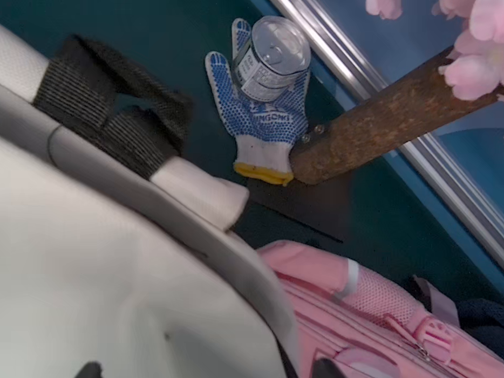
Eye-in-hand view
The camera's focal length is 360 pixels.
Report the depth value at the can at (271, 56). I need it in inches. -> ~16.9 inches
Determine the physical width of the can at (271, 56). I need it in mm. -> ~72 millimetres
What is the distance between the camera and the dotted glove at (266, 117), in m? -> ~0.456 metres
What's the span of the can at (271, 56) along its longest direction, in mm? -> ~105 millimetres
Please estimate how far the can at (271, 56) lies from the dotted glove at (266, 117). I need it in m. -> ~0.068 metres
